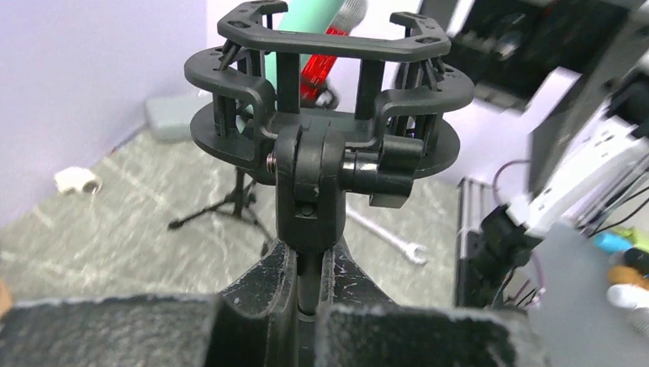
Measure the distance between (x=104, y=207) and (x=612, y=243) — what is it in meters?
1.02

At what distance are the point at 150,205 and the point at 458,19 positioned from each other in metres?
0.58

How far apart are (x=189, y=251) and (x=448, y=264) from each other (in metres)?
0.47

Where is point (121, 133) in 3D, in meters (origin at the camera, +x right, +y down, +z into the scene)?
(-0.419, -0.102, 0.757)

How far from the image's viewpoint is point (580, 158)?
0.50 m

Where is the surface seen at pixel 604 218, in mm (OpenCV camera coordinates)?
(630, 79, 791)

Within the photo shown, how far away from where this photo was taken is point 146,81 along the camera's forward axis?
77.1 centimetres

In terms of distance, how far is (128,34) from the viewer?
67.8cm

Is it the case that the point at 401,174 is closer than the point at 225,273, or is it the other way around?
the point at 401,174

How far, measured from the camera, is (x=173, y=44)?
2.636 feet

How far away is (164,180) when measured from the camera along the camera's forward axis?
69.9 cm

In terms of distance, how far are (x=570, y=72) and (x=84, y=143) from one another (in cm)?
74.7

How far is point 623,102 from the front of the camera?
1.542ft

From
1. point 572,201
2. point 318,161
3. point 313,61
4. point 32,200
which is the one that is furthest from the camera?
point 32,200

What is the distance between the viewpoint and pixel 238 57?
0.12m

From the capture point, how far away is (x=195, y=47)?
87.9cm

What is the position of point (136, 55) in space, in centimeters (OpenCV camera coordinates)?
(-36.7, -25.1, 71.8)

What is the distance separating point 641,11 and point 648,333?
67.0cm

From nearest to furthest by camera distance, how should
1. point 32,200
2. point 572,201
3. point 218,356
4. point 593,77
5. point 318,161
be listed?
point 218,356, point 318,161, point 593,77, point 572,201, point 32,200

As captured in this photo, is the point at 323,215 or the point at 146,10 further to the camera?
the point at 146,10

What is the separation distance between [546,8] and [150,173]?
67.9 centimetres

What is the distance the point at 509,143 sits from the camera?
0.82 metres

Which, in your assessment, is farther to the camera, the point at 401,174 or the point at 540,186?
the point at 540,186
